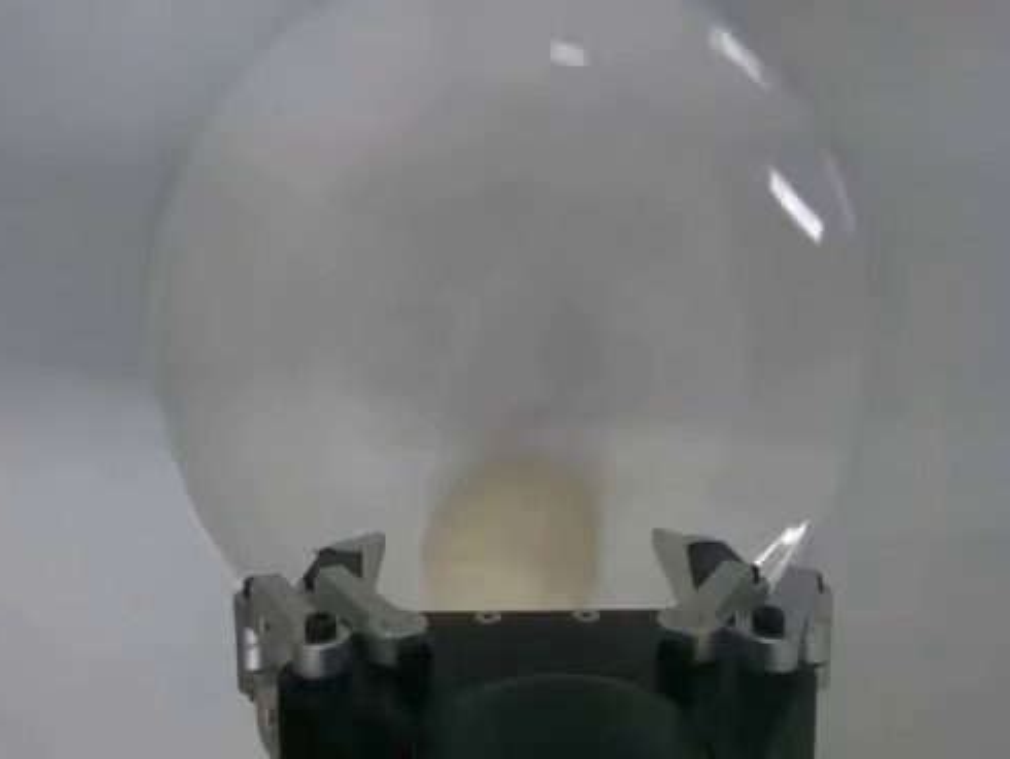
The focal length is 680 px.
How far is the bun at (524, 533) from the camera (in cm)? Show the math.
Real size ≈ 8.0 cm
Endpoints: (427, 533), (598, 533)
Size in the image = 598 - 427 = 171 px
Depth = focal length · real size / size in the image = 680 · 8.0 / 171 = 31.8 cm
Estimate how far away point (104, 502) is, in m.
0.283
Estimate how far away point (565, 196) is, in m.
0.303
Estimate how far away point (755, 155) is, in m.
0.313
